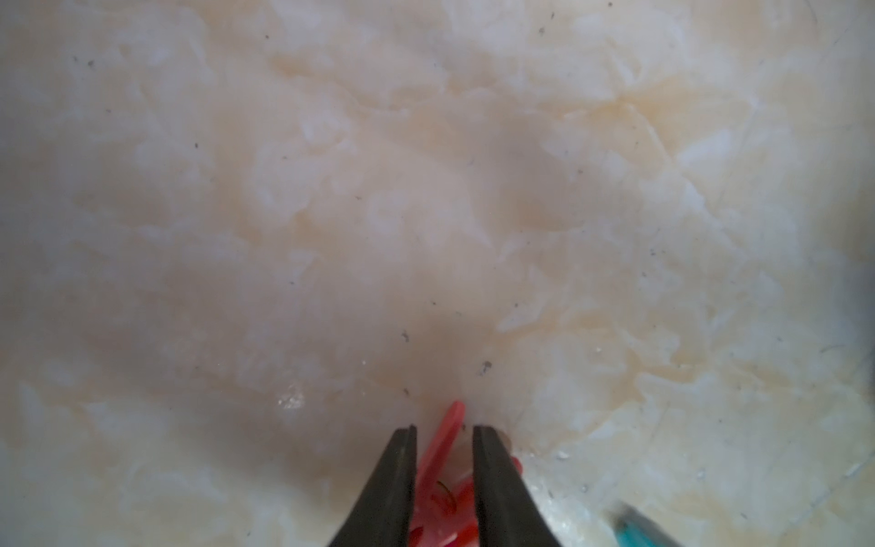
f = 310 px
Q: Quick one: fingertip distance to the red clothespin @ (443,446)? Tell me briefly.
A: The straight-line distance between the gripper tips and the red clothespin @ (443,446) is 16 millimeters.
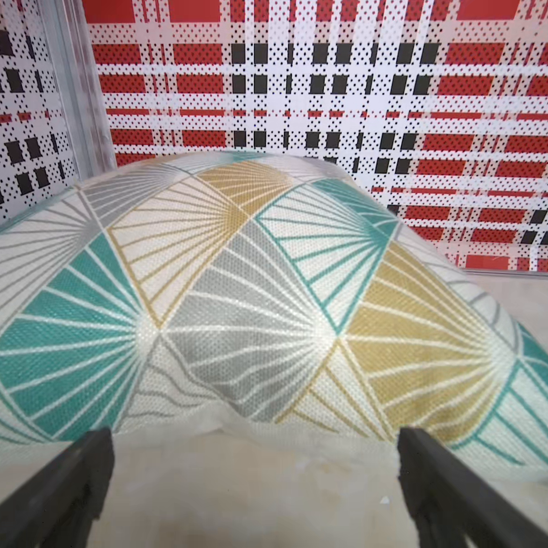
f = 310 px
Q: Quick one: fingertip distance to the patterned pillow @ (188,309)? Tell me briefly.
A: The straight-line distance between the gripper tips and the patterned pillow @ (188,309) is 62 millimeters.
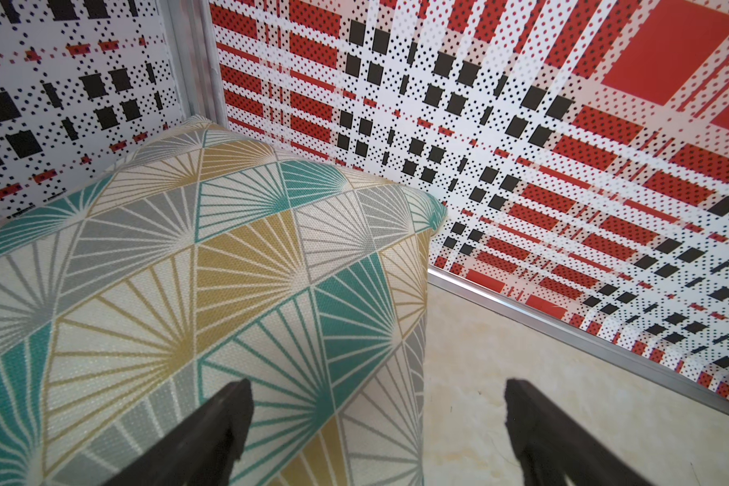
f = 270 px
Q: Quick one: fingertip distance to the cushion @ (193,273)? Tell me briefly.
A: The straight-line distance between the gripper tips and the cushion @ (193,273) is 143 millimeters.
